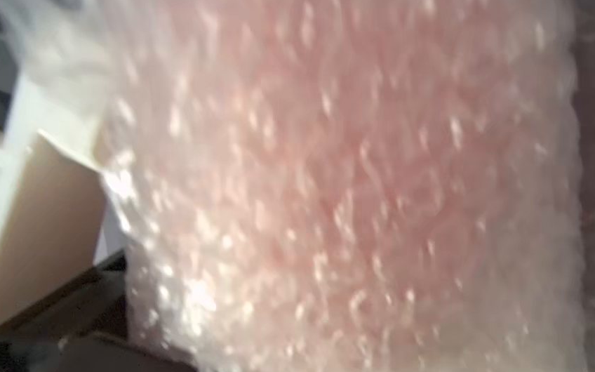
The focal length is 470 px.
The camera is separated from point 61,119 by 12cm.
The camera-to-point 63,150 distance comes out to 12cm.
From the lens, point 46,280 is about 15cm away.
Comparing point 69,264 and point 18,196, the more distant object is point 69,264.
